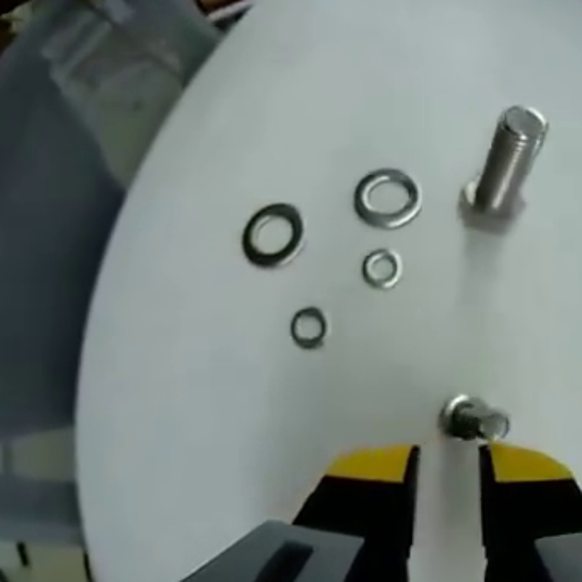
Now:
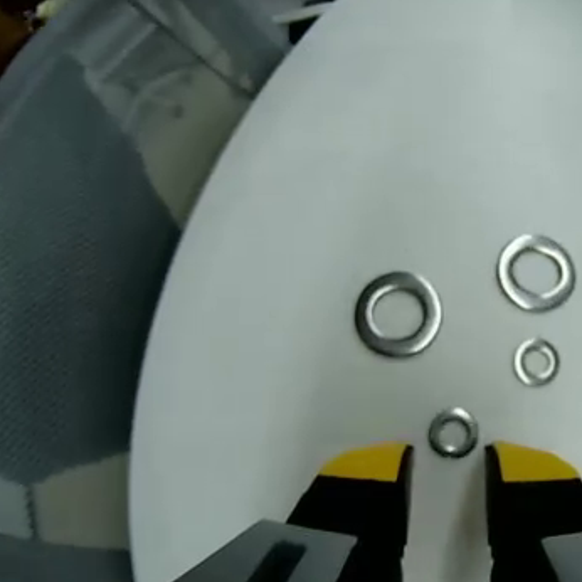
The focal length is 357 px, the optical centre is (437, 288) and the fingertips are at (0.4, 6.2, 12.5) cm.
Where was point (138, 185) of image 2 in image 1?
[93, 168]
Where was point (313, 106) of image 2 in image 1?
[234, 86]
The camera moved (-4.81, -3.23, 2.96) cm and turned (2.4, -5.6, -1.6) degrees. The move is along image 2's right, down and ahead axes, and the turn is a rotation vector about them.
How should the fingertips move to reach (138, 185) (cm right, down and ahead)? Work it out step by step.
In image 1: (93, 168)
Lens distortion: too large to triangulate
Depth by eye ≈ 16.1 cm
Right of the camera ≈ -19.1 cm
Down from the camera ≈ -6.6 cm
From the fingertips = (right, down, depth) - fingertips = (-19.1, -6.6, 16.1) - (0.4, 6.2, 12.5) = (-19.5, -12.8, 3.6) cm
Between the fingers? no
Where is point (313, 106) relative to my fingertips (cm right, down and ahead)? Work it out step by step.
In image 1: (234, 86)
Lens distortion: too large to triangulate
Depth by eye ≈ 19.2 cm
Right of the camera ≈ -7.7 cm
Down from the camera ≈ -11.3 cm
From the fingertips = (right, down, depth) - fingertips = (-7.7, -11.3, 19.2) - (0.4, 6.2, 12.5) = (-8.1, -17.5, 6.7) cm
Between the fingers? no
